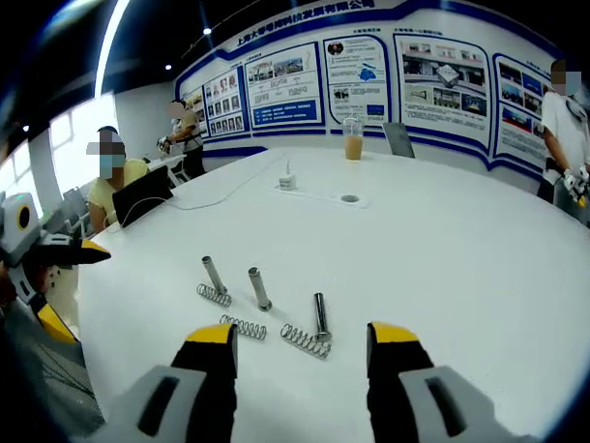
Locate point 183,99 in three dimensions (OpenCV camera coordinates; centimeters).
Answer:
(-247.6, -270.8, 338.5)

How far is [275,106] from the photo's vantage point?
2.377 metres

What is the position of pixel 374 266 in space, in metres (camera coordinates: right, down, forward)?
(0.110, 0.062, 0.261)

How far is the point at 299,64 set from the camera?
1.877 meters

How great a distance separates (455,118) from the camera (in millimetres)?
1267

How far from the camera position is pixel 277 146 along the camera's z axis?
8.890ft

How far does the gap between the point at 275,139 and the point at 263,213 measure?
2.507 meters

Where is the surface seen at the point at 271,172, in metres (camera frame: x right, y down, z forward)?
(-0.086, -0.176, 0.714)

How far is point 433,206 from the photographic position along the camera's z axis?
15.44 inches

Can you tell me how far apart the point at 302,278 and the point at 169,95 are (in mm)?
5318

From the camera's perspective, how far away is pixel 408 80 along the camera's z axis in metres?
1.356

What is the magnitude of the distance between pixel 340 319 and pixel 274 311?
7.6cm

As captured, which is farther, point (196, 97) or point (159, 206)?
point (196, 97)

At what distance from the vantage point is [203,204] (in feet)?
1.725

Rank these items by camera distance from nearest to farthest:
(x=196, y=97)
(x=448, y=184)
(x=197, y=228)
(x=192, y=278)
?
(x=192, y=278)
(x=197, y=228)
(x=448, y=184)
(x=196, y=97)

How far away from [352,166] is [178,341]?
0.705m

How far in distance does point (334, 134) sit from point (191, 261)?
221.7 cm

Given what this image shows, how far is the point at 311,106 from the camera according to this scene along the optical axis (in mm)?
2113

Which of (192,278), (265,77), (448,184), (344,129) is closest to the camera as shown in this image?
(192,278)

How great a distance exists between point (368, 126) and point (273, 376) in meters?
2.216

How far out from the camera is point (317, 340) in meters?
0.174

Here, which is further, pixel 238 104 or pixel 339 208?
pixel 238 104
